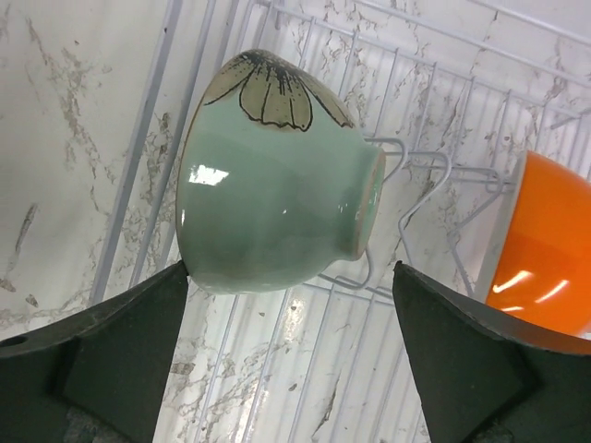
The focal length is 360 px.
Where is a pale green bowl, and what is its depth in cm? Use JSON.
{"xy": [277, 175], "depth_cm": 12.8}
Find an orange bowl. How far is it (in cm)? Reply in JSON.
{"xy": [545, 268], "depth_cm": 16.1}
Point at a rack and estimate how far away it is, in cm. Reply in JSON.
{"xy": [136, 153], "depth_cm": 24.8}
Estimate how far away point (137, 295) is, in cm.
10.7
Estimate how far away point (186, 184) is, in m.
0.124
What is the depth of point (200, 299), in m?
0.256
